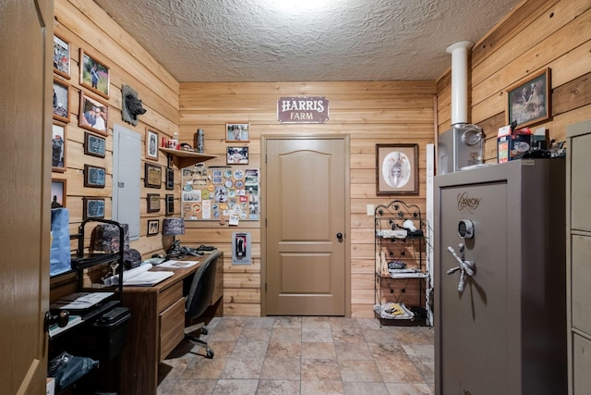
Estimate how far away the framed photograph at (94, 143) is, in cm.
191.1
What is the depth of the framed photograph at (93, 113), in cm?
190.9
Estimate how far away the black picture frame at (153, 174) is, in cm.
265.2
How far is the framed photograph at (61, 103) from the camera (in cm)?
164.2
